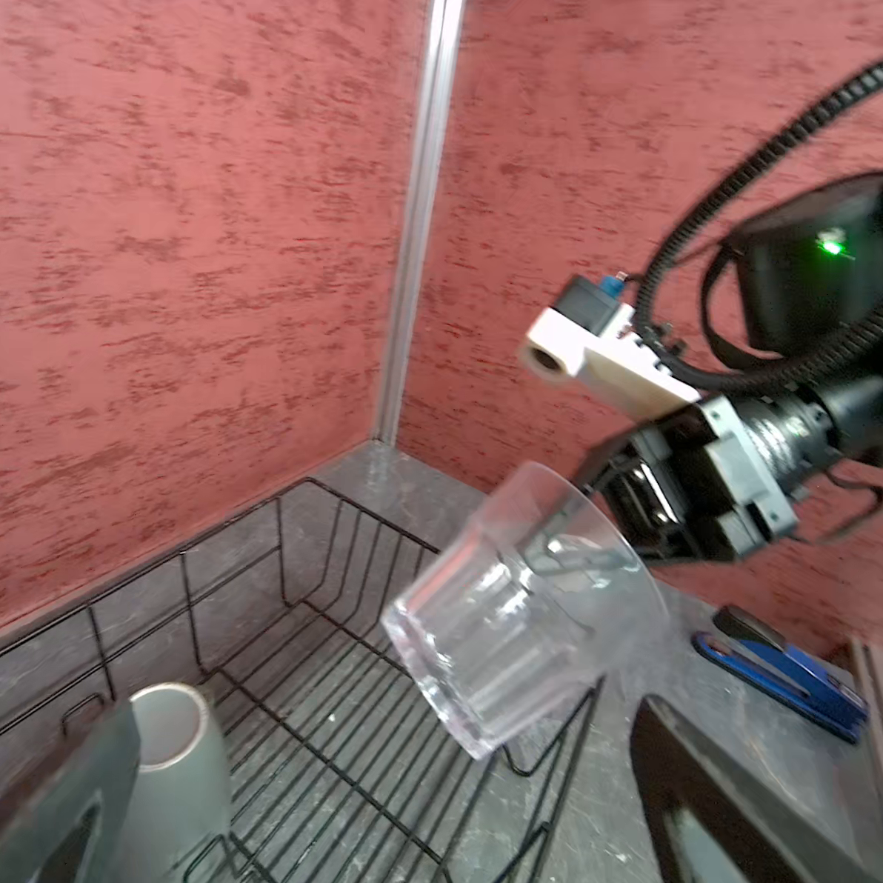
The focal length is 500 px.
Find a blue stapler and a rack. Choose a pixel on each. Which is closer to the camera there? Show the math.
Blue stapler: pixel (751, 650), depth ≈ 55.0 cm
Rack: pixel (366, 804), depth ≈ 38.7 cm
Depths: 38.7 < 55.0
Closer to the camera: rack
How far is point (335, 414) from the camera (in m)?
0.841
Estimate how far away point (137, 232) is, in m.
0.461
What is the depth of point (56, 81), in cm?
37.1
